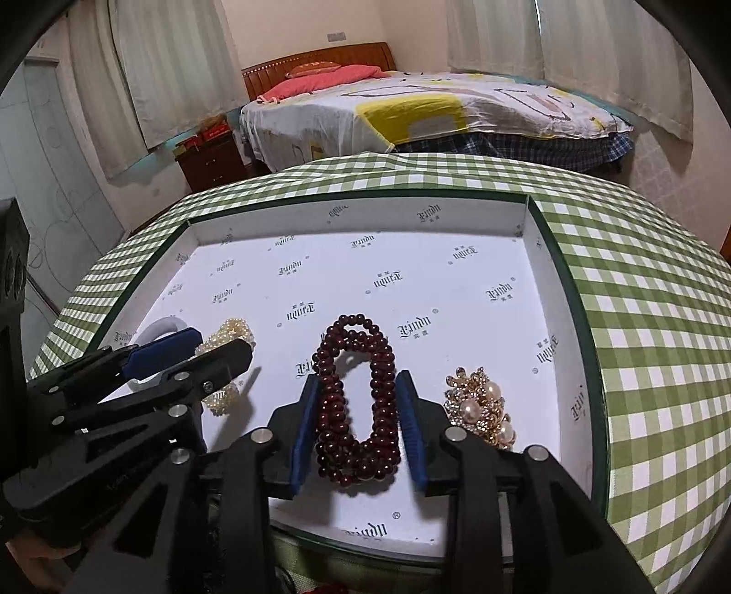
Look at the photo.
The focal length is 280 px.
The z-distance from the camera to the spot at pixel x=445, y=368 is 134 mm.
From the viewpoint of this photo, the spot at pixel x=140, y=369 is 122 mm away.
Along the camera's viewing axis, the spot at pixel x=420, y=321 is 156 mm out.
The spot at pixel x=558, y=204 lies at roughly 205 mm from the camera.
Measured in 3D, the distance from the spot at pixel x=445, y=368 to the spot at pixel x=558, y=204 is 213 mm.
The distance of the spot at pixel x=420, y=321 from the spot at pixel x=313, y=140 is about 604 mm.
From the viewpoint of this photo, the spot at pixel x=518, y=134 is 482 mm away.
